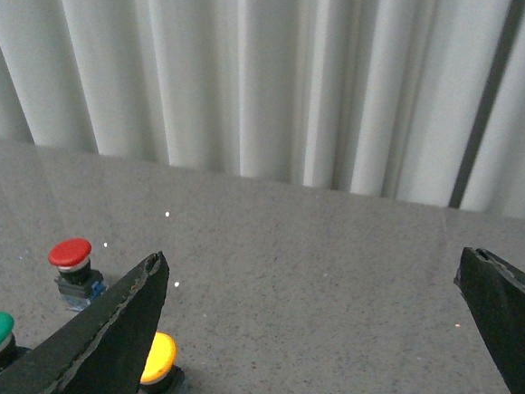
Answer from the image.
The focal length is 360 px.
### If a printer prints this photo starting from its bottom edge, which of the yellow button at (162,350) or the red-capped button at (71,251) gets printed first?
the yellow button

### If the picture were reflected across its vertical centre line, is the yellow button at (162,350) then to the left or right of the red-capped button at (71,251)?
left

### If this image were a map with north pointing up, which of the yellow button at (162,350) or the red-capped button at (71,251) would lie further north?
the red-capped button

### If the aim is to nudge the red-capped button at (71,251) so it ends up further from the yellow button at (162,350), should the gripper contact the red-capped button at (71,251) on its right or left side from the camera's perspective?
right

